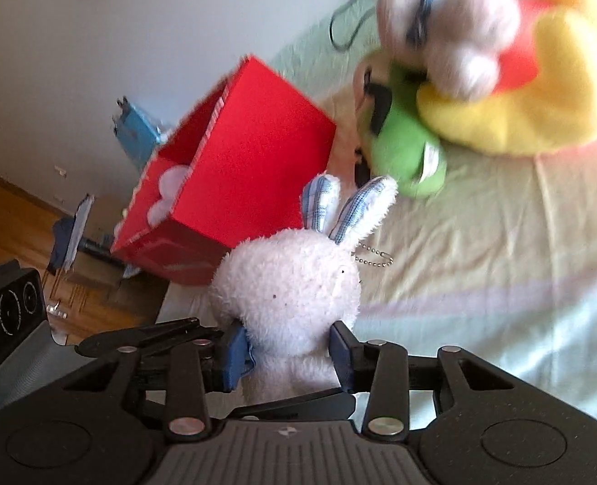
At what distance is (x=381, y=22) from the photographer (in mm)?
175

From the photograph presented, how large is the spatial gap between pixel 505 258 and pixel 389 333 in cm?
8.5

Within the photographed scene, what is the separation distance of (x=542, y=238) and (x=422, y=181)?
0.082m

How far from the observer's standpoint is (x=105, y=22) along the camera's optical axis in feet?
2.190

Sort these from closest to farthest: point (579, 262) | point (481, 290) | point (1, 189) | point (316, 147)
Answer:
point (579, 262) < point (481, 290) < point (316, 147) < point (1, 189)

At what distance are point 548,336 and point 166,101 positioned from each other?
1.094 m

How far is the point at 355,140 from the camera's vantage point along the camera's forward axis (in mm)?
326

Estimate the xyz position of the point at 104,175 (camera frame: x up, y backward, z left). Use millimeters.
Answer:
(343, -1510, 982)

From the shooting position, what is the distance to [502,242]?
17.0 cm

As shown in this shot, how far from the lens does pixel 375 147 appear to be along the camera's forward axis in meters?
0.210

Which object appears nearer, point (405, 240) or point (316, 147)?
point (405, 240)

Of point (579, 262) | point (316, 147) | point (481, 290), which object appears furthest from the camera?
point (316, 147)

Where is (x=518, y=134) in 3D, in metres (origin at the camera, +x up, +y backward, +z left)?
(0.058, -0.148, -0.118)

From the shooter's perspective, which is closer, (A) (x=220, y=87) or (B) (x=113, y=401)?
(B) (x=113, y=401)

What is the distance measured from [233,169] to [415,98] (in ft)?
0.501

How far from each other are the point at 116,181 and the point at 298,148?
5.014ft

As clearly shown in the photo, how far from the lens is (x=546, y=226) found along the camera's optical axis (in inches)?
5.92

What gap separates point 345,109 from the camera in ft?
1.204

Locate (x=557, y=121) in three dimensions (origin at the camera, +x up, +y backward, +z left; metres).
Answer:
(0.059, -0.123, -0.127)

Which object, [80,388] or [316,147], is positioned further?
[316,147]

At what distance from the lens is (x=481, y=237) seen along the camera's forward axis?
0.182m

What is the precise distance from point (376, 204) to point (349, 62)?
1.158 feet

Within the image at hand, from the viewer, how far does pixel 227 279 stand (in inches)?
5.25
